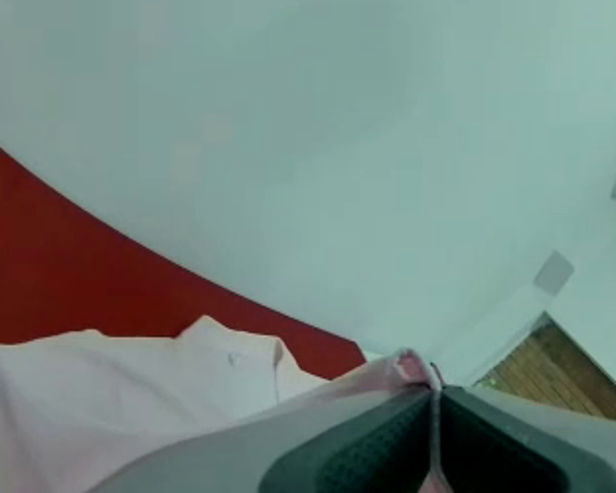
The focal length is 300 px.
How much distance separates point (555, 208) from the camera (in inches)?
33.45

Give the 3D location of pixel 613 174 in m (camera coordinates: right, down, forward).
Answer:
(1.334, -0.348, 0.861)

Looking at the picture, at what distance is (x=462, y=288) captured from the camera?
37.84 inches

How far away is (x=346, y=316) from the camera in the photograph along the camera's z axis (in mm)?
786

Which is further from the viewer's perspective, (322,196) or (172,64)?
(322,196)

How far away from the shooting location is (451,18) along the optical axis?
0.356m

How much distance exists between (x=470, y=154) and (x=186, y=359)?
2.034 feet

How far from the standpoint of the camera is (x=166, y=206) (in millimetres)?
446

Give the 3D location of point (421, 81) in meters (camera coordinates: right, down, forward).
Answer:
(0.164, -0.269, 0.422)

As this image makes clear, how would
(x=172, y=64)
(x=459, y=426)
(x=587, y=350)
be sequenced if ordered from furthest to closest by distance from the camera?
(x=587, y=350), (x=172, y=64), (x=459, y=426)

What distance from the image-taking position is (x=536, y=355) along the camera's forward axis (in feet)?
4.046

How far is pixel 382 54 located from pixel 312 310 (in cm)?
55.1

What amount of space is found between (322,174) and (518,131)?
47.3 cm

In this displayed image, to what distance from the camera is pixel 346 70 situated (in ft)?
1.272

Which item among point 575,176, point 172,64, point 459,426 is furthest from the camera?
point 575,176

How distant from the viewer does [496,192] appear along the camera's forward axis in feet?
2.194

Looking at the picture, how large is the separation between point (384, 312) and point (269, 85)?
0.671m

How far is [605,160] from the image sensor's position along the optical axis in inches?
29.99

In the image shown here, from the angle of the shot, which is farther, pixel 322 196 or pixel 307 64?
pixel 322 196

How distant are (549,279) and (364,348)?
1.026 m

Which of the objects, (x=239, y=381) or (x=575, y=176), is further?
(x=575, y=176)

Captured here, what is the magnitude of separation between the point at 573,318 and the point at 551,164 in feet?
3.091

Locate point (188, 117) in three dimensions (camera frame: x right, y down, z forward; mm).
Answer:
(-157, -157, 379)
